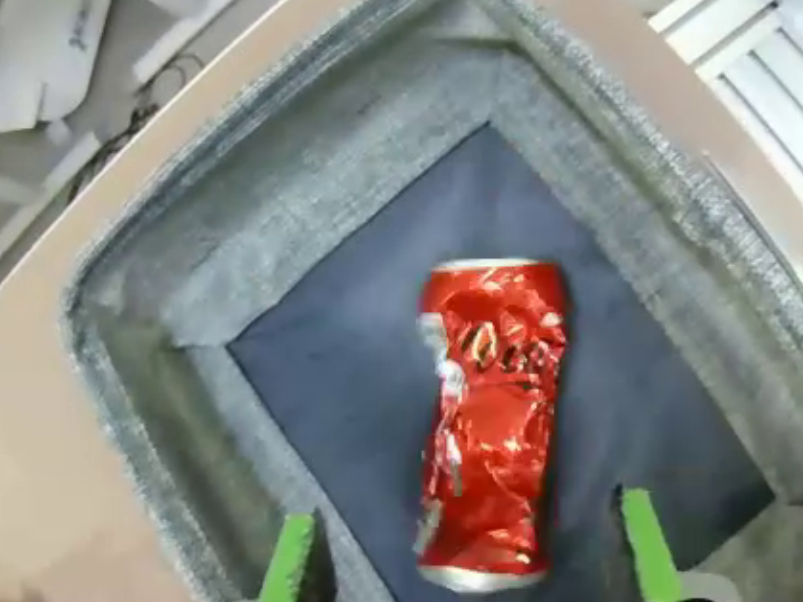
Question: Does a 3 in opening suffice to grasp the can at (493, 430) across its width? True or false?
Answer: True

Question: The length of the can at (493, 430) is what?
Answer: About 0.119 m

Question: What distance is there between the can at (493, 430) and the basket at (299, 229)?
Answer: About 0.130 m

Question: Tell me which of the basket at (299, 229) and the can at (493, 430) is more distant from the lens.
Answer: The basket

